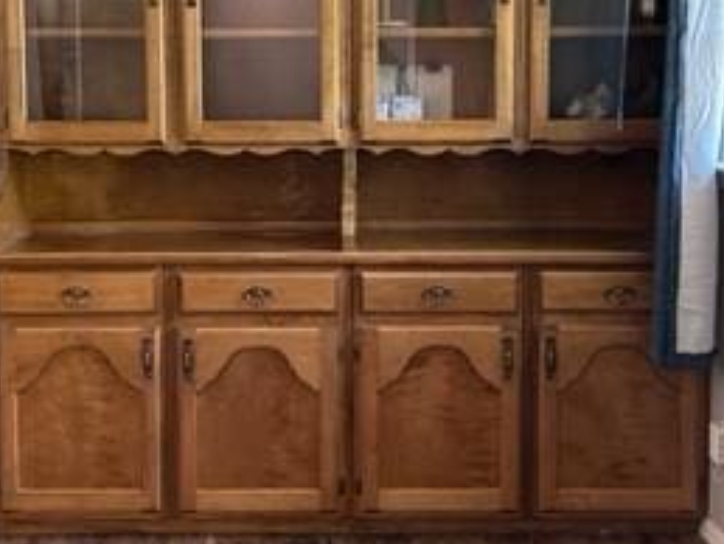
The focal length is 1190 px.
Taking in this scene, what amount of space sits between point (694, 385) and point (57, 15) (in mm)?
2238

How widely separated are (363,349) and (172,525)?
31.5 inches

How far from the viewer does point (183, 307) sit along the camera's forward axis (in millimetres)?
3561

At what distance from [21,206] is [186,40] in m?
0.83

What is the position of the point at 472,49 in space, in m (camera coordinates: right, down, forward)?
(0.34, -0.69, 3.65)

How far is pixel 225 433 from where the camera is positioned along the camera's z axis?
3.62 m

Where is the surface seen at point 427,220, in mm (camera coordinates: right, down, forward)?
(220, -178, 4014)

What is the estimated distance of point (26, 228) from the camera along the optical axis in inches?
154

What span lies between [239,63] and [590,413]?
150 centimetres

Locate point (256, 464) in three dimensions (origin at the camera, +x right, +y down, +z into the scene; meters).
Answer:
(-0.32, 0.57, 3.64)

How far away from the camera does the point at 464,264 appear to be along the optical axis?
3549mm

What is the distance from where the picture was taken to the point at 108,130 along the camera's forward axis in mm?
3621

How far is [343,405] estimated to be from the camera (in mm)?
3609

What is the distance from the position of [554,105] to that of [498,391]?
0.89 meters

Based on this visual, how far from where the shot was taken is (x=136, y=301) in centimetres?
355

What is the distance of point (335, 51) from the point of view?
3.60m

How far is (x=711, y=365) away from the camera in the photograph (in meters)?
3.51

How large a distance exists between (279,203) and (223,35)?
0.65 m
